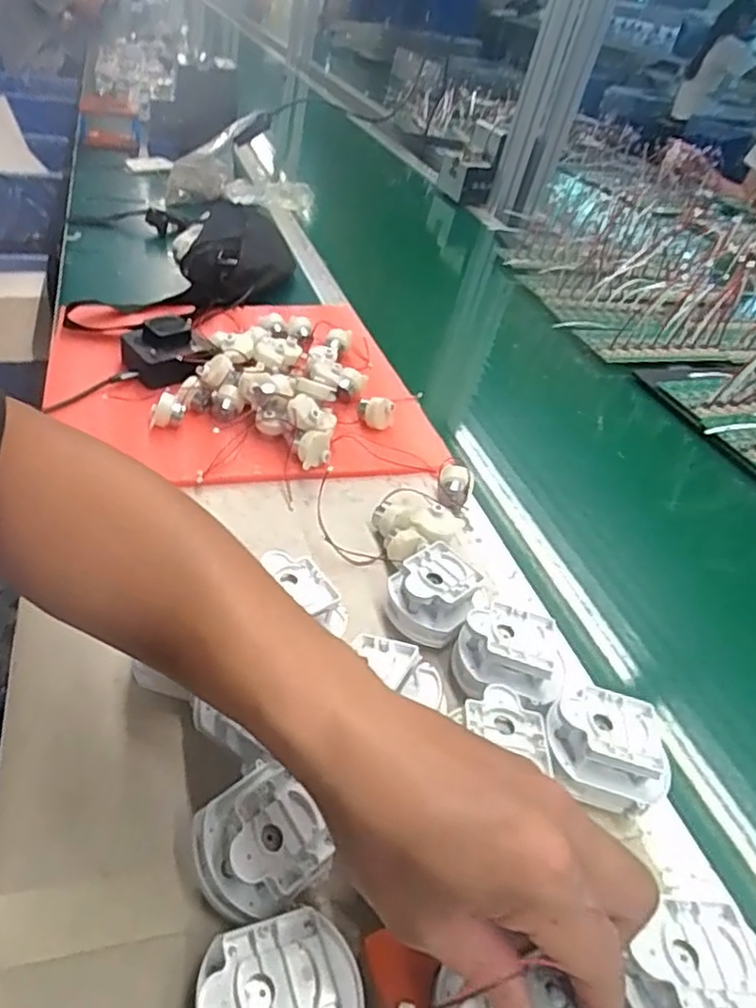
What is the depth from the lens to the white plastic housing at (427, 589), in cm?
46.8
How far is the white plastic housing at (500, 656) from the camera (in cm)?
43.0
